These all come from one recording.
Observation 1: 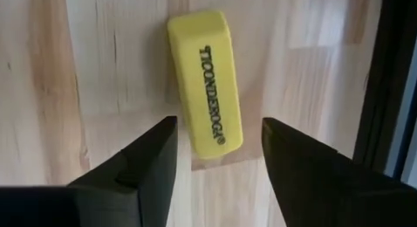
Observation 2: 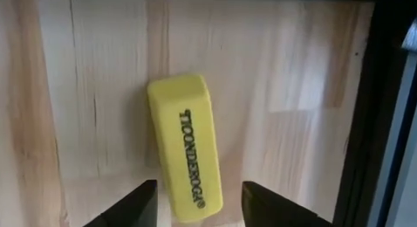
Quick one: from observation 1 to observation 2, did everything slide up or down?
down
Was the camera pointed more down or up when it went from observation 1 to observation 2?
up
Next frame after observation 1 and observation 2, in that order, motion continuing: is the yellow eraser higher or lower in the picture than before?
lower
